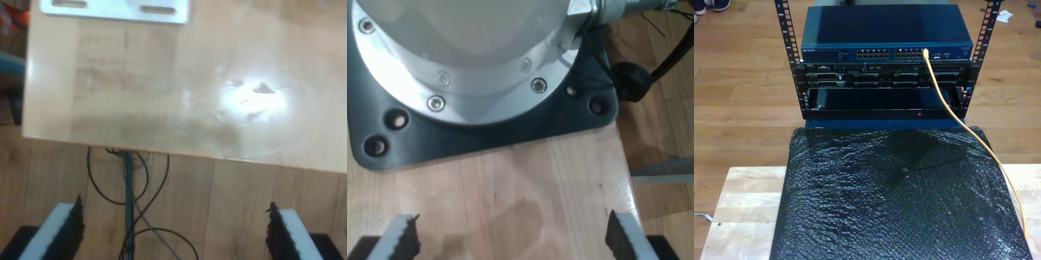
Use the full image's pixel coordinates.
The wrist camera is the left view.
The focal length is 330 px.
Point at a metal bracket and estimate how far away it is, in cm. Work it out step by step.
Position in the image: (114, 11)
Opposite edges: (41, 12), (188, 12)
Apparent size = 188 - 41 = 147 px
Actual size ≈ 13.0 cm
Distance = focal length × actual size / apparent size = 330 × 13.0 / 147 = 29.2 cm
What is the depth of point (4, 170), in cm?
112.7
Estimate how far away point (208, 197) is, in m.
1.09
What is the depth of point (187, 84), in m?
0.30
